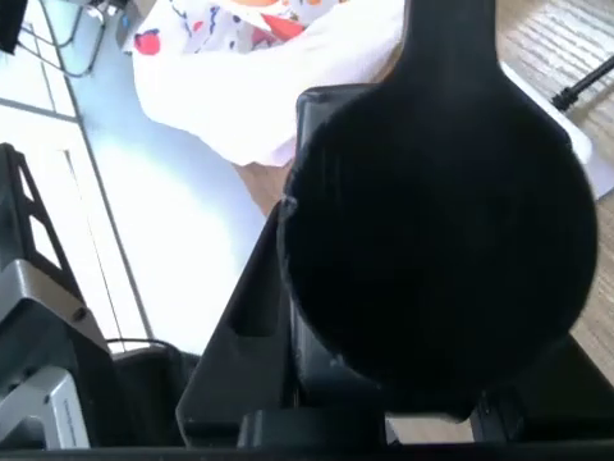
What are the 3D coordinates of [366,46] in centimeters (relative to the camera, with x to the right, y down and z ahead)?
(3.6, -10.9, 24.6)

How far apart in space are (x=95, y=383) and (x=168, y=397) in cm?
8.4

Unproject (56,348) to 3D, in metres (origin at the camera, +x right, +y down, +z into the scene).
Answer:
(-0.227, 0.108, 0.392)

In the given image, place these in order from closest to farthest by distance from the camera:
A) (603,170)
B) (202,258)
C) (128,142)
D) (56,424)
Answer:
(603,170)
(56,424)
(202,258)
(128,142)

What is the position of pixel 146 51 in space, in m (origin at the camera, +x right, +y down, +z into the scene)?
(-0.131, -0.147, 0.350)

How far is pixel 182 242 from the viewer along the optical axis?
1.625 m

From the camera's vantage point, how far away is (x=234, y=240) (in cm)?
142.7

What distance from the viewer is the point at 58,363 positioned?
390 millimetres

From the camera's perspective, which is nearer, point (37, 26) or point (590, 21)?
point (590, 21)

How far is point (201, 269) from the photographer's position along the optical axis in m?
1.529

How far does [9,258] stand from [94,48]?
2454mm

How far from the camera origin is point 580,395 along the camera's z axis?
0.219ft

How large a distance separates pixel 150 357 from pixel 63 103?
2586 mm

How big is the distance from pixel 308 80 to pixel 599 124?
16.2 cm

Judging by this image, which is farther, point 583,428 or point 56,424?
point 56,424

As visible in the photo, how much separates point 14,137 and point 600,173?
2800mm

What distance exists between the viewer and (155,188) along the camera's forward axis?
1805 mm

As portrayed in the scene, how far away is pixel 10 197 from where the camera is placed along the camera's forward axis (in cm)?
46.9

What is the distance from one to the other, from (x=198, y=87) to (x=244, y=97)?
30 mm

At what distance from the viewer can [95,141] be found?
227.6 centimetres

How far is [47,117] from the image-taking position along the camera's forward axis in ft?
7.894

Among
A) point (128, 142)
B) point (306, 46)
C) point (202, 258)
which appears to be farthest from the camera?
point (128, 142)
